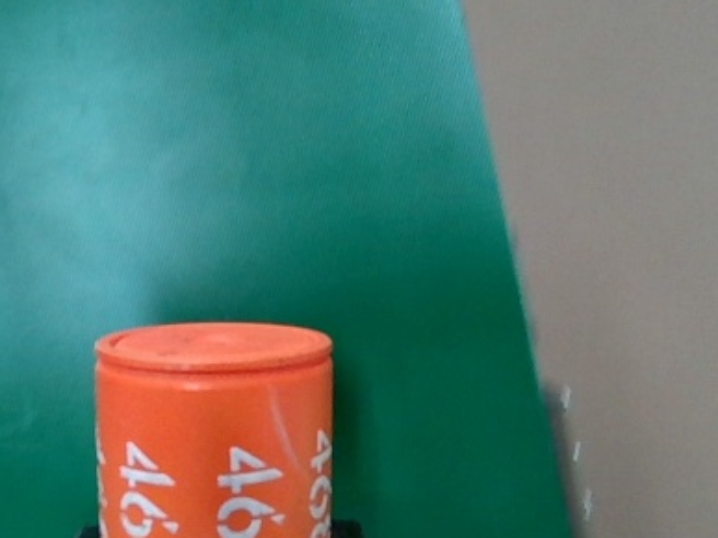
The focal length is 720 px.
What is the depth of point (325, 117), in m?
0.184
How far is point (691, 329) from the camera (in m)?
0.257
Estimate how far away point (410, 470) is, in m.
0.185
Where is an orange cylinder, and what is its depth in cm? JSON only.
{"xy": [216, 429], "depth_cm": 11.7}
